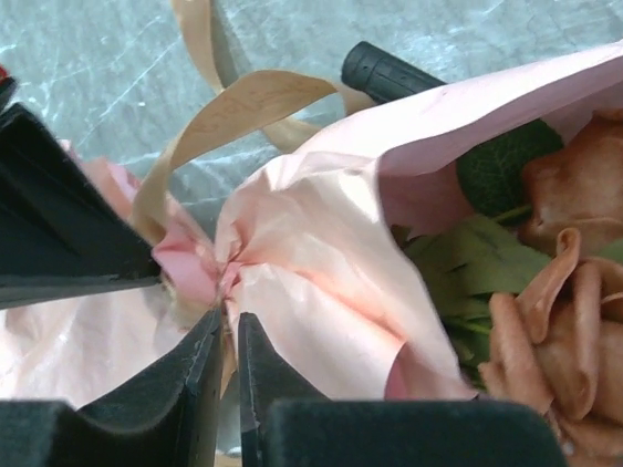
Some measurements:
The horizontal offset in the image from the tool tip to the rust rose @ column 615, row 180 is 11.7 cm right.
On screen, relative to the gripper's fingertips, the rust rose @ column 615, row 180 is higher.
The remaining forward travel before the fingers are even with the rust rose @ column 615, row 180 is 3.0 cm.
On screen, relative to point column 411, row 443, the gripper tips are higher.
